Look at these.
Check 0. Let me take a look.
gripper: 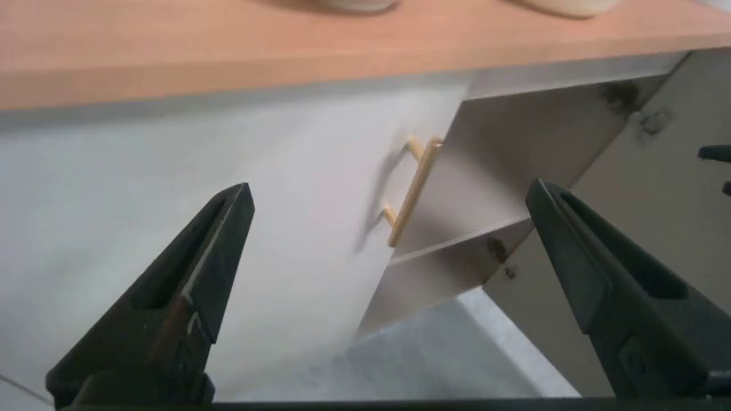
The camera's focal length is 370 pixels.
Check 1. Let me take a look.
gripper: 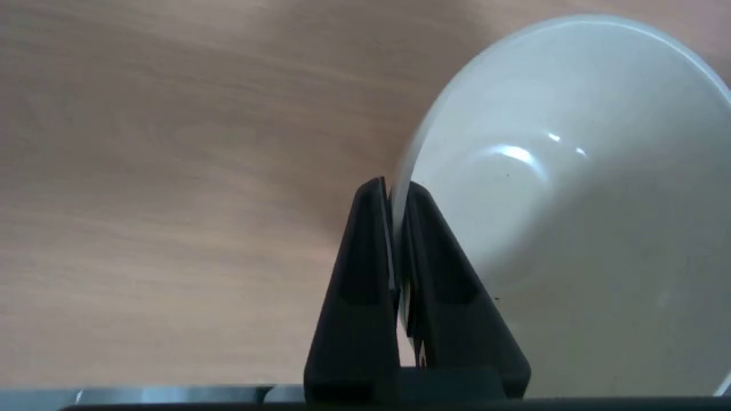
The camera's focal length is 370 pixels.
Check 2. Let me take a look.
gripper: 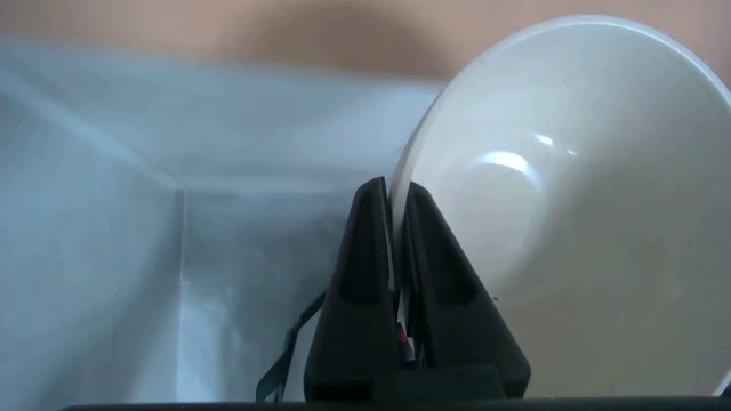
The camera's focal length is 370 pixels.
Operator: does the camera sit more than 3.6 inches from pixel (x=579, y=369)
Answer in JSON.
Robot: {"result": true}
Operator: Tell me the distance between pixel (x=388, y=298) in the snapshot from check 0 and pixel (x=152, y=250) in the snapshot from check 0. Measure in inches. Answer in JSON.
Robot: {"result_in": 26}
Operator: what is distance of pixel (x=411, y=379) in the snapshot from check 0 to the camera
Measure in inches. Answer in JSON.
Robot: {"result_in": 34}
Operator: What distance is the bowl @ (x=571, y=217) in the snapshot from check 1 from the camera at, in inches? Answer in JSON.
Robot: {"result_in": 7}
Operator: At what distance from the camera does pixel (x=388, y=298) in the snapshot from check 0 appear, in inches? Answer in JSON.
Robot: {"result_in": 33}
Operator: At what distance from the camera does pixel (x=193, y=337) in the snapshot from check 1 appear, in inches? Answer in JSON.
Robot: {"result_in": 6}
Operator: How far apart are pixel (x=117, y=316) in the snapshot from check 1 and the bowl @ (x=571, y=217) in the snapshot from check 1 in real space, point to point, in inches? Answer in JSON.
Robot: {"result_in": 8}
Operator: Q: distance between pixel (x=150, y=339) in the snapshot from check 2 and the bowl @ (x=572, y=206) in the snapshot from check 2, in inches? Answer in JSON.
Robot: {"result_in": 29}
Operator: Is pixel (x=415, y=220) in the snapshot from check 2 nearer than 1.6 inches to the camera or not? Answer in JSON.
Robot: {"result": false}
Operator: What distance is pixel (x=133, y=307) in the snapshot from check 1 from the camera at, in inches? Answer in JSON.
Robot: {"result_in": 6}
